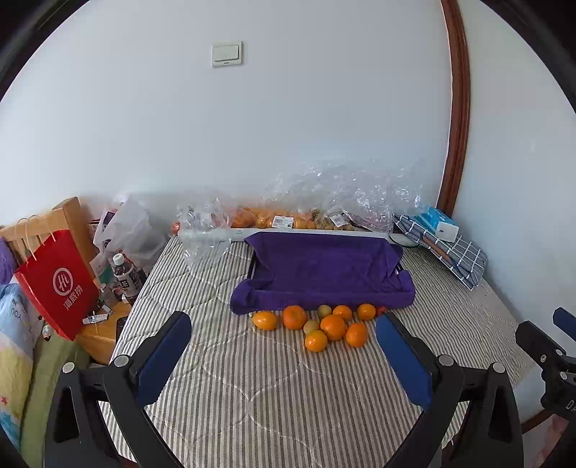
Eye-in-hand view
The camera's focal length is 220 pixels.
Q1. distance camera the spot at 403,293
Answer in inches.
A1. 14.7 inches

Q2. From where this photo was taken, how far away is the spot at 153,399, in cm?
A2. 6.2 centimeters

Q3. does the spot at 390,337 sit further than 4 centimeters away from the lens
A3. Yes

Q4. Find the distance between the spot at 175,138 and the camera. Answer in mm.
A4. 546 millimeters

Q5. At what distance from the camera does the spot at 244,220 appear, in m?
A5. 0.625 meters

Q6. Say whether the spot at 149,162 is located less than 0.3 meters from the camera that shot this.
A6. No

